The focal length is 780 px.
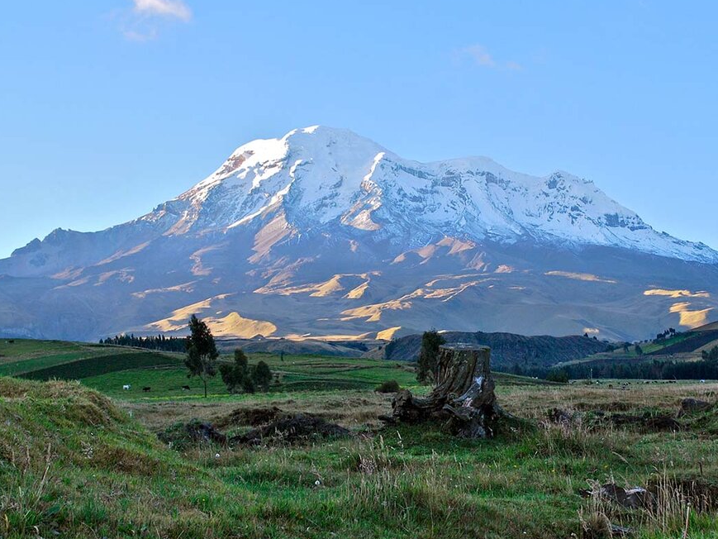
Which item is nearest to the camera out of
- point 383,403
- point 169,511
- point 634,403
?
point 169,511

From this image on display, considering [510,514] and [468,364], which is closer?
[510,514]

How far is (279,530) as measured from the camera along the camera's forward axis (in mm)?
10660

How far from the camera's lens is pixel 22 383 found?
1960cm

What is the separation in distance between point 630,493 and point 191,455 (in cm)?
1034

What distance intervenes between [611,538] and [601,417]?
15.7 metres

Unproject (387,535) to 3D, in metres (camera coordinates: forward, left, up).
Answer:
(11.10, -0.41, -3.79)

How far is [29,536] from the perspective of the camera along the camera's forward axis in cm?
897

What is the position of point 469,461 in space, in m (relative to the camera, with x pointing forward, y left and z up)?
(17.93, -2.58, -4.47)

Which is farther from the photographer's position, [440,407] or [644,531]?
[440,407]

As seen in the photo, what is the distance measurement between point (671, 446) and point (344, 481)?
8.85 meters

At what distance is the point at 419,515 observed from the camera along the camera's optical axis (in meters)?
11.9

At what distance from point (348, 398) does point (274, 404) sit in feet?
16.0

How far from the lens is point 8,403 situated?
14588mm

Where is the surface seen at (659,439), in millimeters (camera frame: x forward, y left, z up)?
(20905, -8266, -4677)

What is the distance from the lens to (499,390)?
2137 inches

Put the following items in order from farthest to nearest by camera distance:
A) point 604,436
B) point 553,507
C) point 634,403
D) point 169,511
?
point 634,403, point 604,436, point 553,507, point 169,511

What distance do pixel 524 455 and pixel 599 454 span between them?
174 centimetres

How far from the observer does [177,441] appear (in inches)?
865

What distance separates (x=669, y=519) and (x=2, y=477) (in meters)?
9.34

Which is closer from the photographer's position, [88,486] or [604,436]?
[88,486]

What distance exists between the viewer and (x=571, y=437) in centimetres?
1836

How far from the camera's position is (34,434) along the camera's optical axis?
12986 mm
